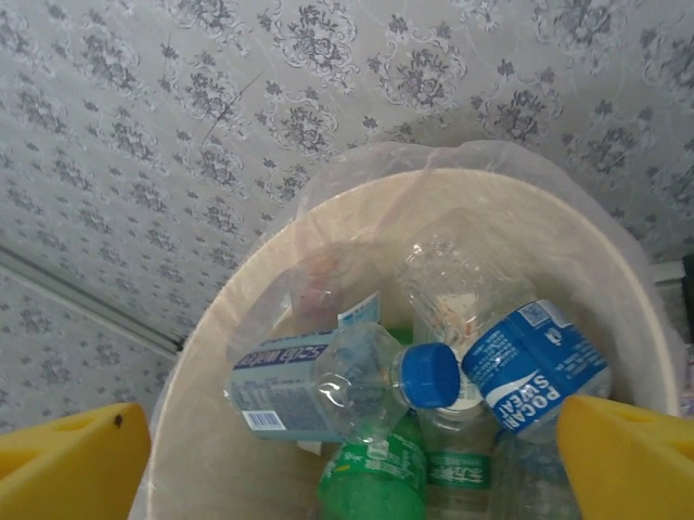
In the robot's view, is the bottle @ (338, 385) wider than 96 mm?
No.

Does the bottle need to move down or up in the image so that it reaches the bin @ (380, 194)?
Up.

